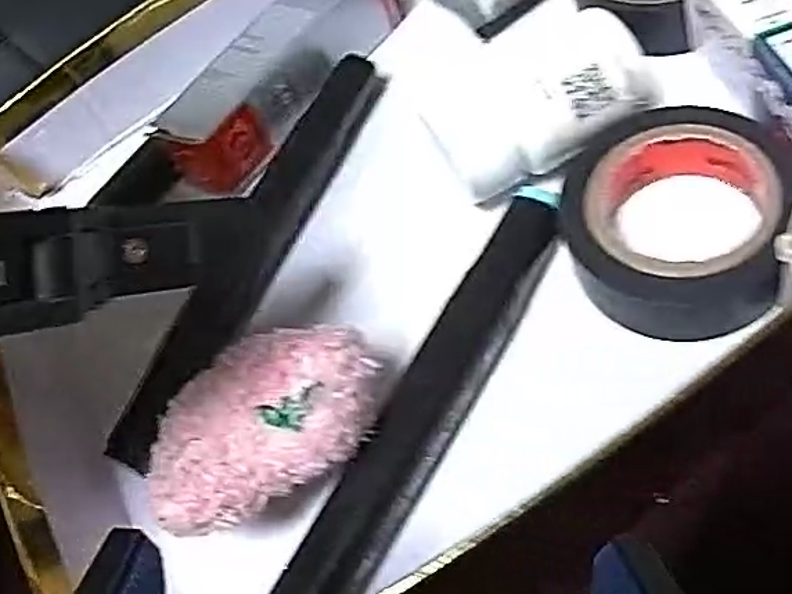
Input: If the arm is centered on the pink plush toy and needs to be centered on the white bottle located at (544, 83), does it move right or left in the camera view?
Output: Right.
Input: If objects in the photo were listed from top to bottom, which of the pink plush toy or the white bottle located at (544, 83) would come later?
Output: The pink plush toy.
Input: Suppose the image is cut in two down the middle and only the right piece is saved. Is the white bottle located at (544, 83) in the saved piece?
Output: Yes.
